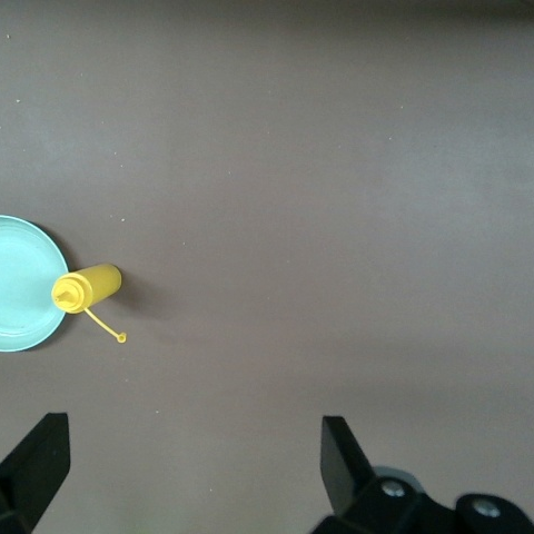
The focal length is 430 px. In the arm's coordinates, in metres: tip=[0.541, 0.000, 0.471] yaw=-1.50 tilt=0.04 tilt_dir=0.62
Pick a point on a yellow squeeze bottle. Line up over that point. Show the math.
Yellow squeeze bottle: pixel (77, 289)
Spot straight below the gripper: (223, 283)
Offset right in the picture ≈ -0.162 m
Offset up in the picture ≈ 0.012 m
Picture right, in the arm's axes = (cos(yaw), sin(yaw)) = (cos(-1.50), sin(-1.50)) = (0.071, -0.997)
Picture up, in the arm's axes = (-sin(yaw), cos(yaw)) = (0.997, 0.071)
Move = offset right * picture right + offset up * picture up = -0.162 * (0.071, -0.997) + 0.012 * (0.997, 0.071) = (0.000, 0.162) m
Target = tip + move = (0.541, 0.000) + (0.000, 0.162) = (0.541, 0.162) m
Length of the move = sqrt(0.000^2 + 0.162^2) = 0.162 m
Lined up to begin with (within 0.02 m)? 0.162 >= 0.02, so no
